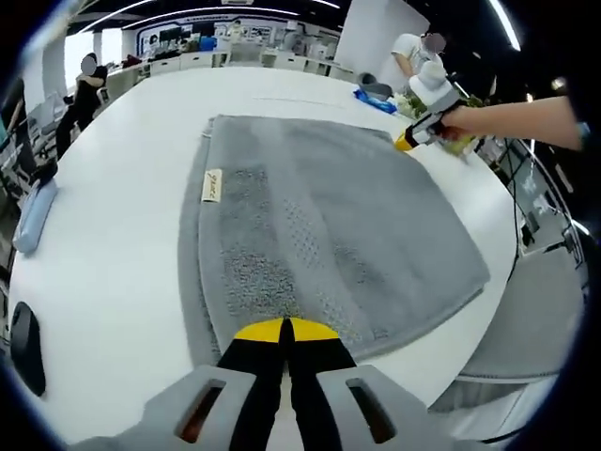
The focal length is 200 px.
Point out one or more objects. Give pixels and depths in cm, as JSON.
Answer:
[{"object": "towel", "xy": [319, 236], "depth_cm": 15.7}, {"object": "pale label", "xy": [212, 186], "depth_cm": 16.9}]

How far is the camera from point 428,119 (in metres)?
0.245

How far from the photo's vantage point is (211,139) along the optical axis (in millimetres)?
220

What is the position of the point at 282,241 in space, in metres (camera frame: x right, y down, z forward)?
(-0.009, 0.009, 0.147)

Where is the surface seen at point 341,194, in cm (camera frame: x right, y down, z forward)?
(4.8, -3.4, 19.5)

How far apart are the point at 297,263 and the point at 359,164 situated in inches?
6.65

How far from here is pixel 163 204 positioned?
0.515ft

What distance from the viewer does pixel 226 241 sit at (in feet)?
0.458

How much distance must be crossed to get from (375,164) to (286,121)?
0.479 feet

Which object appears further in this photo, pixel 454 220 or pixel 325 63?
pixel 325 63

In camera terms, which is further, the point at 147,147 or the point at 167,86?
the point at 167,86

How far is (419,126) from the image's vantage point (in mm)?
268

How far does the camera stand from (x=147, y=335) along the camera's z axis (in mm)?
92

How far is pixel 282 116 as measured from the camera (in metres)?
0.325

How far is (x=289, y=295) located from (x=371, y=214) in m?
0.117

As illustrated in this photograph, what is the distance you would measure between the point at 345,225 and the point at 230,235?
9.6cm

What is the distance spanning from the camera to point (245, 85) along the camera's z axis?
453mm

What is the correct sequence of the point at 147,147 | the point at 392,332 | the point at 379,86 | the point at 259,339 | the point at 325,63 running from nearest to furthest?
the point at 259,339 → the point at 392,332 → the point at 147,147 → the point at 379,86 → the point at 325,63
